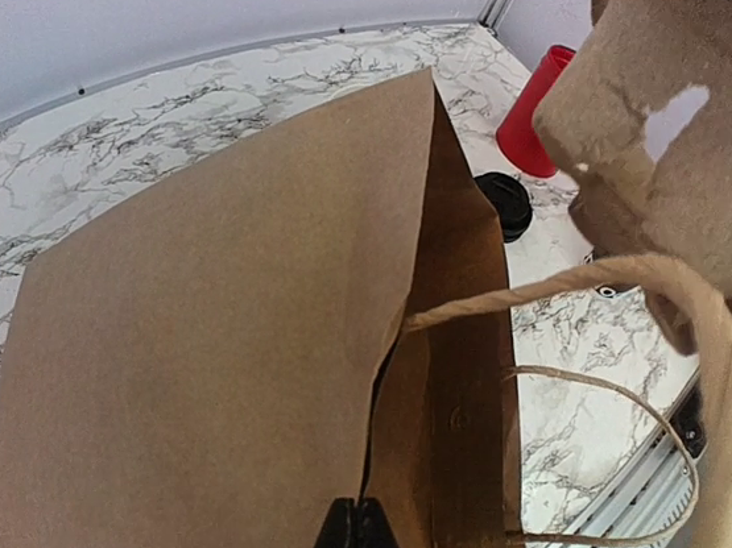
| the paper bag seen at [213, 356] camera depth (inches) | 5.6 |
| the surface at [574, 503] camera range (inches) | 14.8 |
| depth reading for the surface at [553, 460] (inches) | 15.5 |
